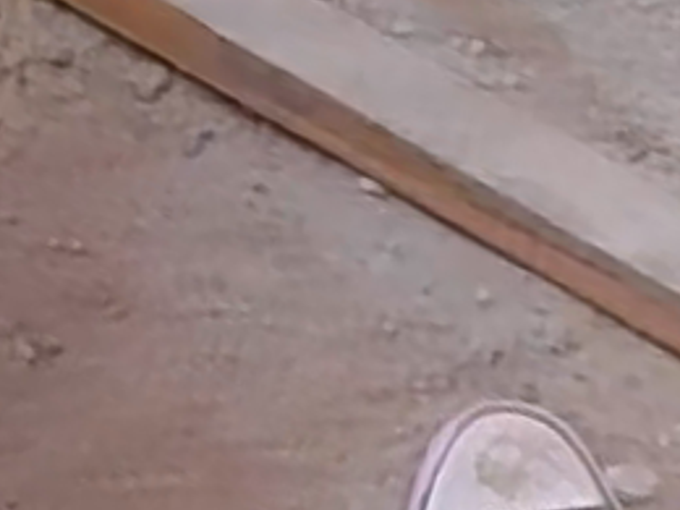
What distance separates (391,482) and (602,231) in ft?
0.503

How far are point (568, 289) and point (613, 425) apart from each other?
6.7 cm

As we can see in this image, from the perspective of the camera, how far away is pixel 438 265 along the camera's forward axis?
0.814m

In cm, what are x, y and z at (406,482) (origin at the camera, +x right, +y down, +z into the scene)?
(2.9, 9.9, 75.0)

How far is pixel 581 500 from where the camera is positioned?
0.709 metres

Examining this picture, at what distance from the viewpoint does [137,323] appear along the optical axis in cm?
80.4

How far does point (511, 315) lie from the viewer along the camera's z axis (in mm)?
802

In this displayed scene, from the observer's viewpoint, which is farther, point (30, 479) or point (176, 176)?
point (176, 176)

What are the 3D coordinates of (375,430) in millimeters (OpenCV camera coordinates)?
(16, 77, 765)

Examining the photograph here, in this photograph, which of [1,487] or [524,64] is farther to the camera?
[524,64]

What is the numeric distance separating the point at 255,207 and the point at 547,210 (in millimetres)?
145

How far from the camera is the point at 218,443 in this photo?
30.30 inches

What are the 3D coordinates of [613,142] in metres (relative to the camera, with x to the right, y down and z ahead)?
(0.138, -0.057, 0.857)

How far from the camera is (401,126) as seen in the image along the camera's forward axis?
811mm

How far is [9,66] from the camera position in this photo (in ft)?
2.900

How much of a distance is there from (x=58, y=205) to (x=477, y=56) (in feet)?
0.737

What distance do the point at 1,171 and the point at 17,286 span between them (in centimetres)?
6.5

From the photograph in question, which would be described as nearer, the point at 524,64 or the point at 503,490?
the point at 503,490

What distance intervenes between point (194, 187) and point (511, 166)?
16.0 cm

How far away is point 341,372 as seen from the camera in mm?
785

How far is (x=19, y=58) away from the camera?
0.888 metres
